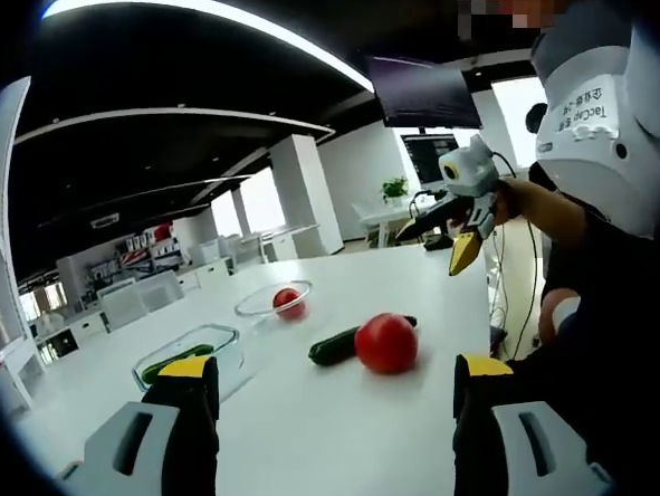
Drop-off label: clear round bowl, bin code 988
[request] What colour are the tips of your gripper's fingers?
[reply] Yellow
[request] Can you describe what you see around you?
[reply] I'm looking across a white table in a bright office with a dark ceiling. On the table are tomatoes, cucumbers and clear containers, with some of the produce inside the containers. On the right, someone in a white headset is holding a gripper with yellow tips.
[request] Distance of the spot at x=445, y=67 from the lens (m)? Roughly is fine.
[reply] 0.8
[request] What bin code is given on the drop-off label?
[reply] 988
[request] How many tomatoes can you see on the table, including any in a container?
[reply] Two
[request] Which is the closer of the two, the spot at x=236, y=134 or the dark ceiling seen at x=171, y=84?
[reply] dark ceiling seen at x=171, y=84
